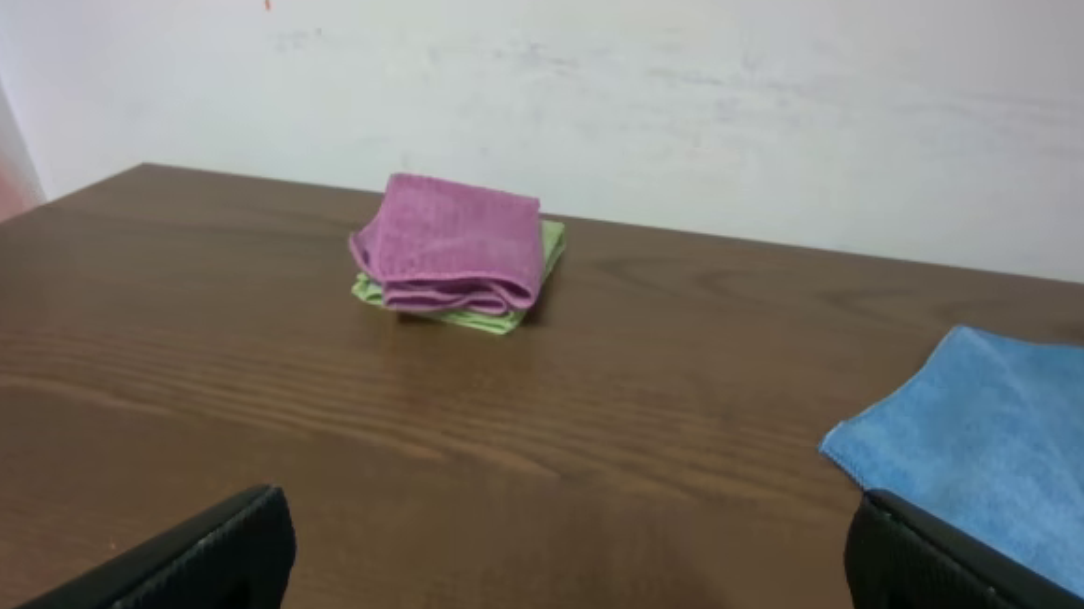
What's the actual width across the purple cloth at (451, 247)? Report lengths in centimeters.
I'd say 15.0 cm.
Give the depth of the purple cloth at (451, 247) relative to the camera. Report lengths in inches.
Its depth is about 16.7 in.
